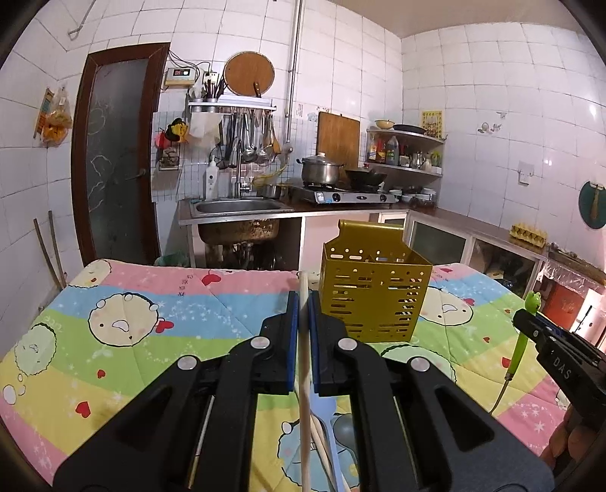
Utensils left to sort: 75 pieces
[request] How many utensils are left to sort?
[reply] 75 pieces
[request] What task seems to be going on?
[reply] Utensils seem to be getting picked up, perhaps to go into the yellow basket.
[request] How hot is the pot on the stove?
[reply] I can't tell the pot's temperature from a photo.
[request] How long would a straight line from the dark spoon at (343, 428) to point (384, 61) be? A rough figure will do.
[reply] I'd say 2.74 m.
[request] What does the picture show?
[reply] A black gripper reaches over a colorful cartoon-print cloth with a mustard-yellow basket and some utensils on it, in a white-tiled kitchen with a sink and stove behind.
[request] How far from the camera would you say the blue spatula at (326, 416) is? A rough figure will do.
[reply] It's roughly 0.20 m from the lens.
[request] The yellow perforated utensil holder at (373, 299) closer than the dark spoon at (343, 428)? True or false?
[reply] False.
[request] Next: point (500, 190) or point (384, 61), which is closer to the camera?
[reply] Point (500, 190) is in front.
